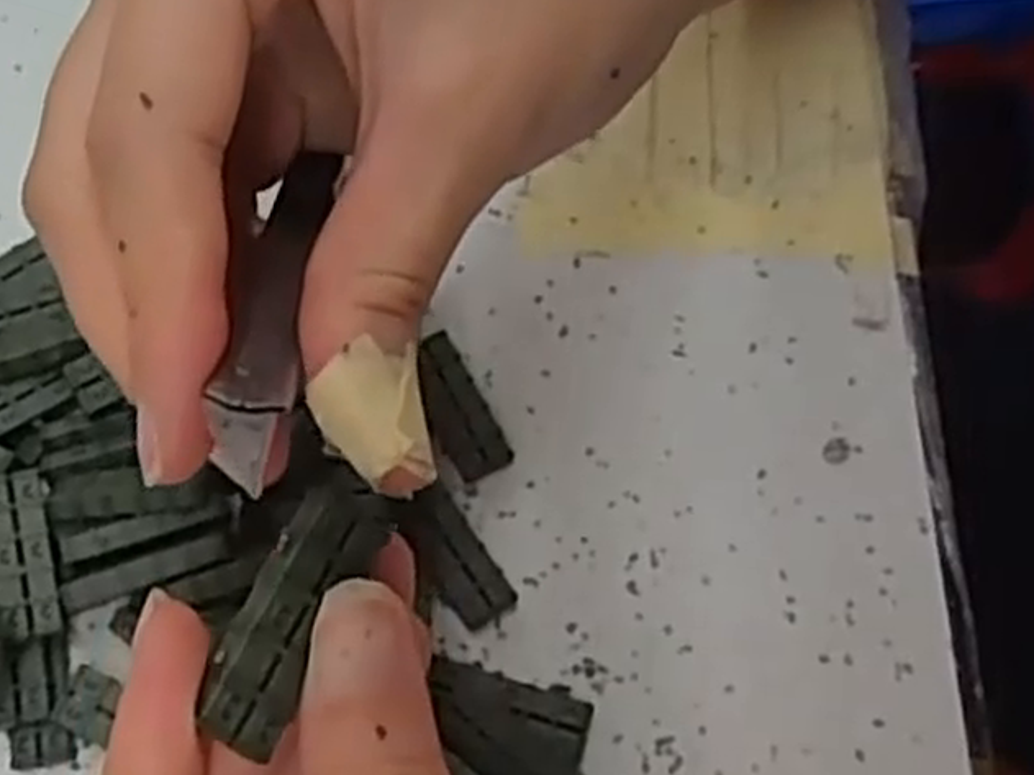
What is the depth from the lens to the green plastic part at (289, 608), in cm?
15.3
